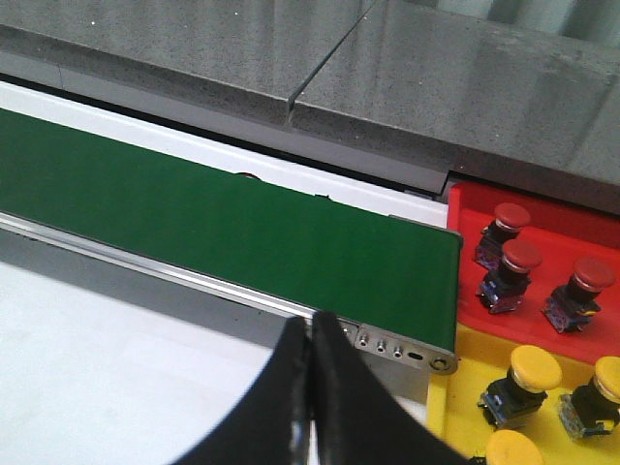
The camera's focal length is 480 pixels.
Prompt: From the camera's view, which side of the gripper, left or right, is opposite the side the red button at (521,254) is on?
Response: left

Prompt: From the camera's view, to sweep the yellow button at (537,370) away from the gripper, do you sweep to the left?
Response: no

